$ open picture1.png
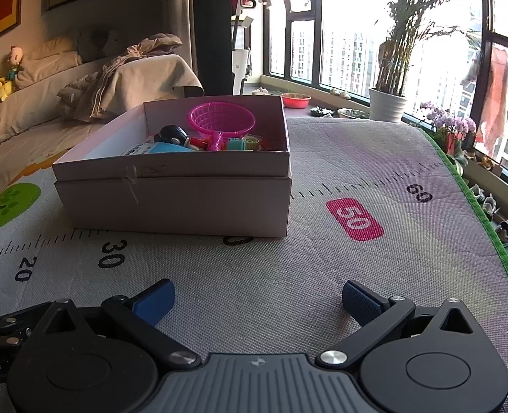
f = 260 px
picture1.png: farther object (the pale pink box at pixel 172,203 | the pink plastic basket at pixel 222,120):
pink plastic basket
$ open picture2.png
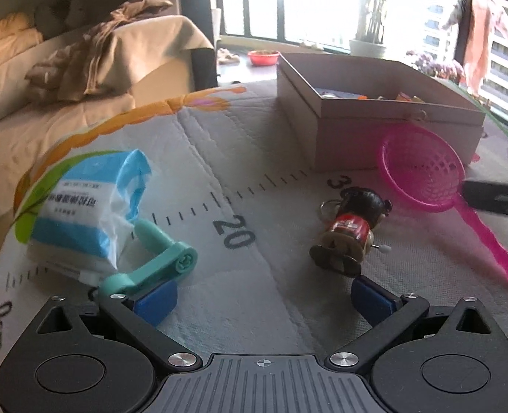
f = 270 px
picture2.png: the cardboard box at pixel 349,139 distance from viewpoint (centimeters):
21
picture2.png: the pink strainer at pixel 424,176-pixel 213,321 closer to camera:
pixel 213,321
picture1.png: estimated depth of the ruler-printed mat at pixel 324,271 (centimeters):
16
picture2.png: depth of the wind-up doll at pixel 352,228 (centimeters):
15
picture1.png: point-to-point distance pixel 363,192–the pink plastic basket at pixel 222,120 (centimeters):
17
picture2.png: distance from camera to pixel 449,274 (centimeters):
15
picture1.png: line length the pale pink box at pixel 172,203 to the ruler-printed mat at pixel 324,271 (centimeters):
11
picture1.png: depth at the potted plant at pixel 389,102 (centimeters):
157
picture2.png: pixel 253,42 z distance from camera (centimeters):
297
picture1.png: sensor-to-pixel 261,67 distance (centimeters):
374
